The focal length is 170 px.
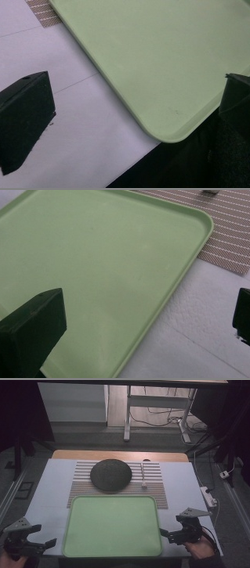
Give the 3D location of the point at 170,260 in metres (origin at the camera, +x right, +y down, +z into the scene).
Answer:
(0.058, -0.030, 0.210)

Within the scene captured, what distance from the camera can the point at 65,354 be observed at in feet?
0.593

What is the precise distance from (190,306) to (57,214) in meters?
0.282

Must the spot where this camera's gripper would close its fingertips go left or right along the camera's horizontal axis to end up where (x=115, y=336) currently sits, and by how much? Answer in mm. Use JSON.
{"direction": "left", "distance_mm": 24}

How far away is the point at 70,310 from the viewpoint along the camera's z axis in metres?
0.207

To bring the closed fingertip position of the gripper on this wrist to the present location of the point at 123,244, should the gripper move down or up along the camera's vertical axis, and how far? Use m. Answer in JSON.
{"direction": "up", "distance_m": 0.064}

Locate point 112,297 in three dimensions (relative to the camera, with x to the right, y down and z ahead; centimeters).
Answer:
(-1.4, 1.6, 20.2)

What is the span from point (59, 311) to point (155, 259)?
15.7 cm

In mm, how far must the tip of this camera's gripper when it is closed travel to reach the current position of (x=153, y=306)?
77

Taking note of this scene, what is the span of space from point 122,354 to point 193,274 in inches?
4.73

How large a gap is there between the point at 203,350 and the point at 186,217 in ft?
0.583

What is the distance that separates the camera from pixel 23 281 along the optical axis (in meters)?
0.249

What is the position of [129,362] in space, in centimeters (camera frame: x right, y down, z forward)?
(0.4, 7.6, 16.5)

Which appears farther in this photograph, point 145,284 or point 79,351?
point 145,284

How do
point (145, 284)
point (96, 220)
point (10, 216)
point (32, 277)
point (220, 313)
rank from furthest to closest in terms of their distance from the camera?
point (10, 216), point (96, 220), point (32, 277), point (145, 284), point (220, 313)

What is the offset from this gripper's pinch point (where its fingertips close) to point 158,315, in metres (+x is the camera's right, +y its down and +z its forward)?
(0.021, 0.024, 0.068)

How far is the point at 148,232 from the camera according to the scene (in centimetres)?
24.1

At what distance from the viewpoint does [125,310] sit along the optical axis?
191 millimetres

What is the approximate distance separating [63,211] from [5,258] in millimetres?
126

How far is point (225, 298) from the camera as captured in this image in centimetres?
17.5

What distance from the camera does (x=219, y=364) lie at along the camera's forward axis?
0.147 m

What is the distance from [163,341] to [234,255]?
0.434ft

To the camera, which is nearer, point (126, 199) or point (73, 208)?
point (126, 199)

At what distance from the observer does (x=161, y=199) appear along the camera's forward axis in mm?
258

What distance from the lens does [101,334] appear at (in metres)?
0.183

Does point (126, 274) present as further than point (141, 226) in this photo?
No

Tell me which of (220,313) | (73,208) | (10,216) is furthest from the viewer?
(10,216)
